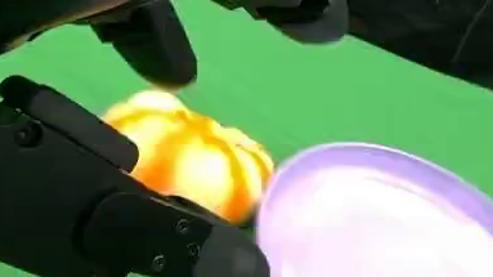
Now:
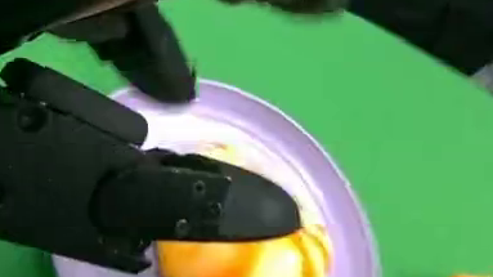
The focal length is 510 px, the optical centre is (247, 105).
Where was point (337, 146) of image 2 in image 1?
out of view
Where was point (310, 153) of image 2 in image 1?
[487, 214]
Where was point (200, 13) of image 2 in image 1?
[354, 95]
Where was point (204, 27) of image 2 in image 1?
[360, 106]
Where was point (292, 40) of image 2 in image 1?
[443, 116]
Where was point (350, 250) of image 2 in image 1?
out of view
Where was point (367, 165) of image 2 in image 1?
out of view
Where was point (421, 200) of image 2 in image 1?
out of view
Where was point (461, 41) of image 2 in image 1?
out of view
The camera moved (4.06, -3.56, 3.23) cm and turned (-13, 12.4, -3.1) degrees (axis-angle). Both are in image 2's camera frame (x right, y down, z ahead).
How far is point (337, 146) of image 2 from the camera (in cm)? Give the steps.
In image 1: out of view, so can't triangulate
Depth: about 40.2 cm
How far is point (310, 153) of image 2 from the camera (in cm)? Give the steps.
In image 1: (487, 214)
Lens distortion: small
With the camera's turn undone = (487, 214) rotated by (13, -12.4, 3.1) degrees = (356, 102)
Shift in y = 102 - 153 = -51 px
Pixels from centre = 102 - 105 = -3 px
Depth = (focal length * move down - pixels from centre * move ahead) / shift = (510 * (-3.56) - (-3) * 3.23) / (-51) = (-1815.6 - (-9.69)) / (-51) = -1805.91 / (-51) = 35.4 cm
